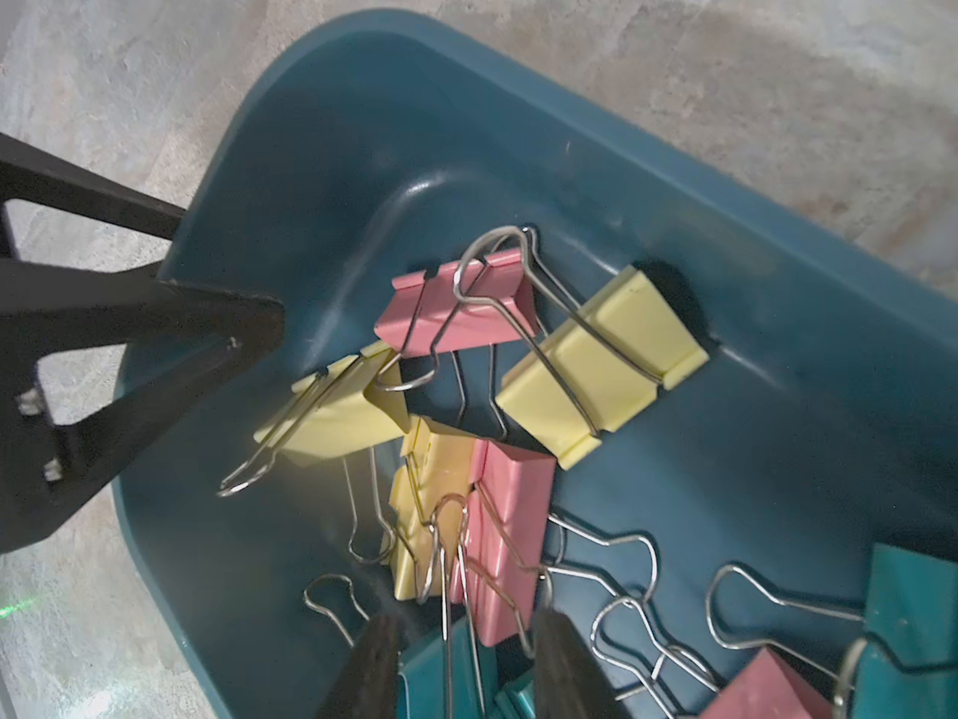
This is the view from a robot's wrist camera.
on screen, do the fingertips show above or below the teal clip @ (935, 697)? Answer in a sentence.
The fingertips appear above the teal clip @ (935, 697) in the picture.
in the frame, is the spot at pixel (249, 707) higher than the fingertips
Nope.
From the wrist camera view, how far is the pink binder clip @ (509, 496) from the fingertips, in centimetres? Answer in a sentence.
The gap between the jaw tips and the pink binder clip @ (509, 496) is about 5.3 centimetres.
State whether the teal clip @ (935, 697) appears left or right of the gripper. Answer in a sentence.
Relative to the end effector, the teal clip @ (935, 697) falls on the right.
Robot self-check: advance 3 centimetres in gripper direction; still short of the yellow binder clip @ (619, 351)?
Yep
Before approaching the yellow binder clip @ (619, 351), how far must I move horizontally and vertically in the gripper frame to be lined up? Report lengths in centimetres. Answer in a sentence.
In the tool frame, pointing the fingers straight at the yellow binder clip @ (619, 351) calls for a shift of 4.0 centimetres right and 2.6 centimetres up.
